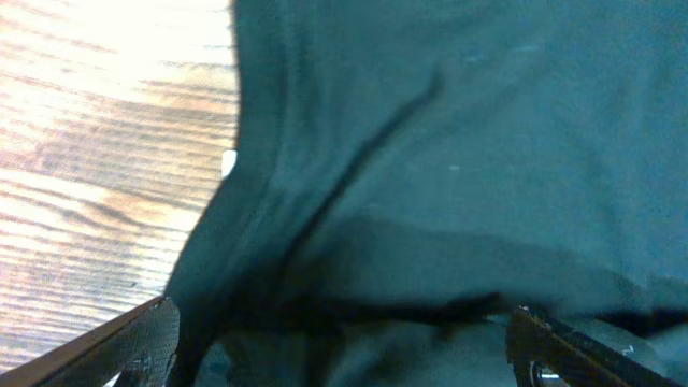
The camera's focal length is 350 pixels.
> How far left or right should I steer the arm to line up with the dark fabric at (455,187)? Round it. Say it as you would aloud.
Right six centimetres
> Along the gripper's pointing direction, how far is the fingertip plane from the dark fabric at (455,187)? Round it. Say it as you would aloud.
Eleven centimetres
